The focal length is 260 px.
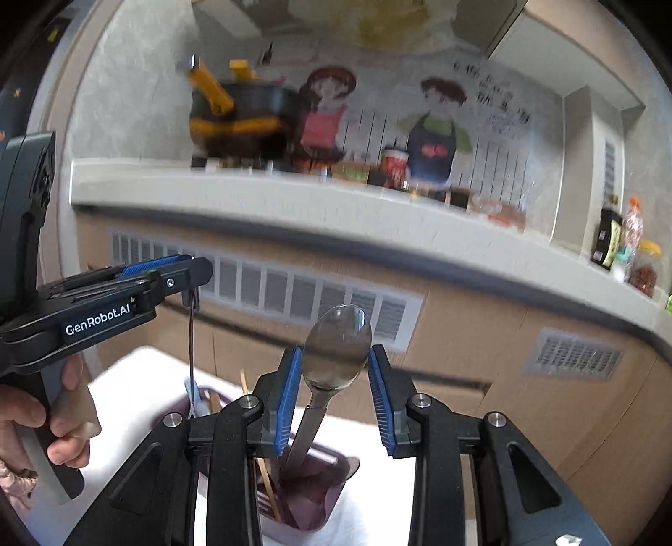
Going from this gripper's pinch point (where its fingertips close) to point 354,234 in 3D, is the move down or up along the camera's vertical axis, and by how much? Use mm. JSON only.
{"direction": "up", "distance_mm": 89}

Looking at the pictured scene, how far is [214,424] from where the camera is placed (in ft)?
0.20

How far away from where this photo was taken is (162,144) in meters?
0.61

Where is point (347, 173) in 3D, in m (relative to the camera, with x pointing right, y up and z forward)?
(0.041, 0.366, 0.790)

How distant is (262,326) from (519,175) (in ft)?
3.00

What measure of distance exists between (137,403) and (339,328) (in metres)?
0.38

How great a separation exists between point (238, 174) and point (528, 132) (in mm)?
963

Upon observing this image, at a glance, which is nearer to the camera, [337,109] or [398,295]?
[398,295]

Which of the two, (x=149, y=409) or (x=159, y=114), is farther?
(x=159, y=114)

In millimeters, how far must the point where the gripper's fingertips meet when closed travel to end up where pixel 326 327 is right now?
16

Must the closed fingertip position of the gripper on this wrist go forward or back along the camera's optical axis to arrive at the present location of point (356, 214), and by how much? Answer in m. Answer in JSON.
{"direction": "forward", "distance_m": 0.130}

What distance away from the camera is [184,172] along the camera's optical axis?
0.28 m

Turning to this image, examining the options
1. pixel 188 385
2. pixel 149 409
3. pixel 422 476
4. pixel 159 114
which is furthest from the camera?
pixel 159 114

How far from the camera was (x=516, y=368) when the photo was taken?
0.977ft

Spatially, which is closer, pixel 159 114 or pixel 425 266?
pixel 425 266

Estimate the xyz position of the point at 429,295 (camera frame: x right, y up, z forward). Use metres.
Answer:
(0.113, -0.012, 0.294)

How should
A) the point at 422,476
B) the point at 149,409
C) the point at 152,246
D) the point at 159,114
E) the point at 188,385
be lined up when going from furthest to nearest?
the point at 159,114 → the point at 152,246 → the point at 149,409 → the point at 188,385 → the point at 422,476

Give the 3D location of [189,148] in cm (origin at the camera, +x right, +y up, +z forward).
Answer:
(-53.0, 50.2, 74.0)

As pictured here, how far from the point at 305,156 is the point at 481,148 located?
598 millimetres

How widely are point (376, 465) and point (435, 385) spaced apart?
14.4 cm

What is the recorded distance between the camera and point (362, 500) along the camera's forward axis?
9.27 inches

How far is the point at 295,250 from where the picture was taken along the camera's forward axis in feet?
1.01

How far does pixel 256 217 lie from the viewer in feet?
0.92

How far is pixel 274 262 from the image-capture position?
0.32m

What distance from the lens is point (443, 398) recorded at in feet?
1.09

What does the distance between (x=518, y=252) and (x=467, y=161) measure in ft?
2.08

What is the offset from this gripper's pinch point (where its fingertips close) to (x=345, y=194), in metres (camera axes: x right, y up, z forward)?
(0.010, 0.130, 0.126)
